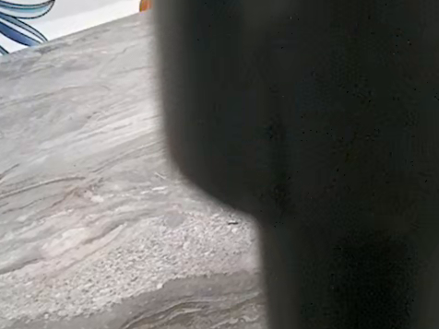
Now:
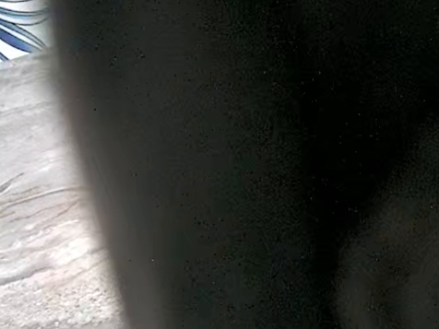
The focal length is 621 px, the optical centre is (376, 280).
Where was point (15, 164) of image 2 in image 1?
[10, 155]
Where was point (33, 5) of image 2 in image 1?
out of view
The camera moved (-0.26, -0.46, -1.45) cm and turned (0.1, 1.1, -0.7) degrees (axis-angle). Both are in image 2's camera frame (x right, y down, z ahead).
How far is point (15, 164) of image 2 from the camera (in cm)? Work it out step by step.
In image 1: (10, 155)
Lens distortion: small, but non-square pixels can throw off triangulation
Depth ≈ 36.1 cm
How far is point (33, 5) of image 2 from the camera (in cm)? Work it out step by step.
In image 1: out of view, so can't triangulate
Depth ≈ 53.4 cm
